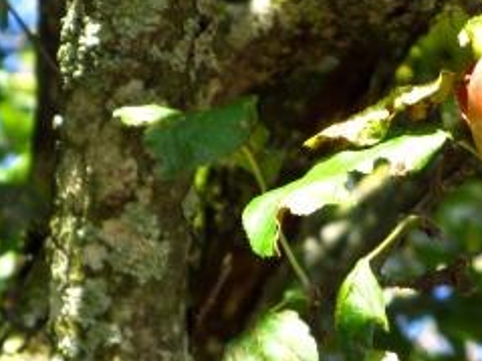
I'd like the real length of the green leaf at <331, 184>, please.
A. 17 cm
B. 8 cm
C. 81 cm
D. 37 cm
B.
